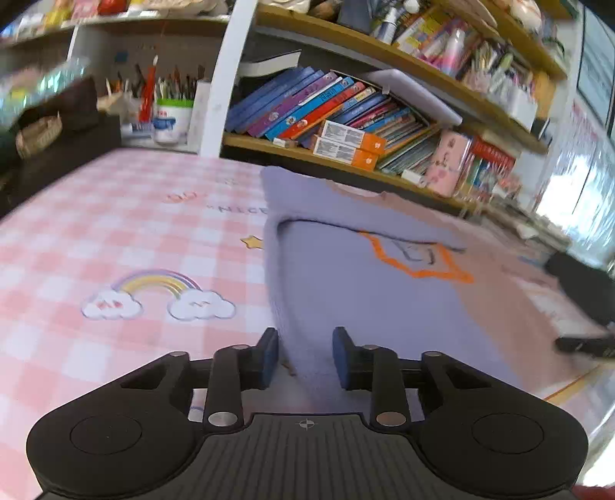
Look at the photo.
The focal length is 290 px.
**Can you tell how far point 181,73 is from the camera? Report lengths in inches.**
23.6

**The bench seen at 115,239 — depth? Report lengths in inches.**
8.4

**distance point 387,111 and the bench seen at 115,239
Report lengths in inches.**
24.8

**Please estimate how far point 181,73 lies from point 366,324. Report lengths in inches.**
31.4

**Estimate the camera's range to point 366,324. Report lengths in inches.**
7.7

**Could you estimate how far point 294,134 is from the camera? Report lengths in inches.**
23.4

**Check if point 193,120 is closer to camera than point 424,237. Answer yes or no.**
no

